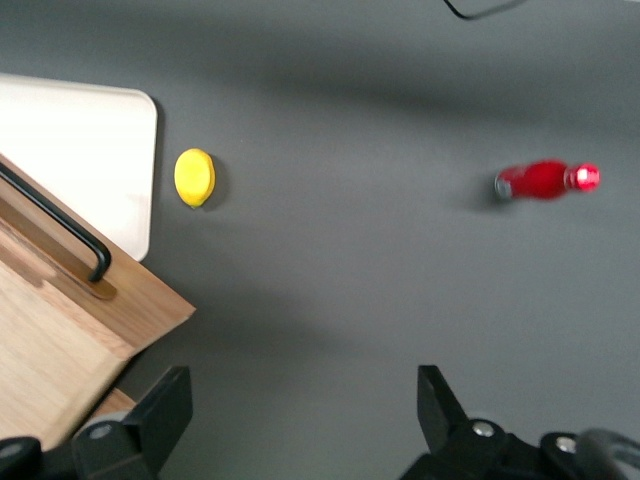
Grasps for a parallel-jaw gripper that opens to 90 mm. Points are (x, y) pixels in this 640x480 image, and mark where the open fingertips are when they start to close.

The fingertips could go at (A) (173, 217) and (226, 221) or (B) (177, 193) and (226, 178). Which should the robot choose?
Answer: B

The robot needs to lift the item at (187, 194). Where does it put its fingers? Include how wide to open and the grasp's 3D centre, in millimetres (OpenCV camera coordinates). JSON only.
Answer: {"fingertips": [[172, 180], [227, 181]], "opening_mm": 87, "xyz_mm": [-192, -92, 593]}

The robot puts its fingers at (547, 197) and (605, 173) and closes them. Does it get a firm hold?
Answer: Yes

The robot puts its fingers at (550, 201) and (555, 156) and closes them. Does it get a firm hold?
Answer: No

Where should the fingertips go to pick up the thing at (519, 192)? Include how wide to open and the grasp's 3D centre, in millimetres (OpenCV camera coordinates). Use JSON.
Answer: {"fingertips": [[568, 201], [571, 156]], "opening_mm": 51, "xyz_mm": [279, -70, 434]}

